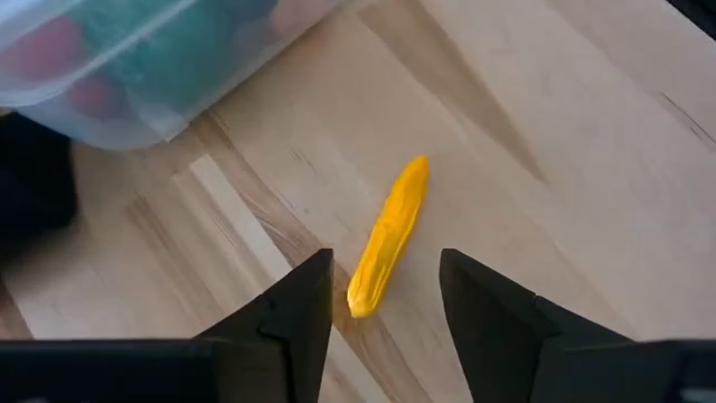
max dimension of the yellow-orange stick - 7 cm
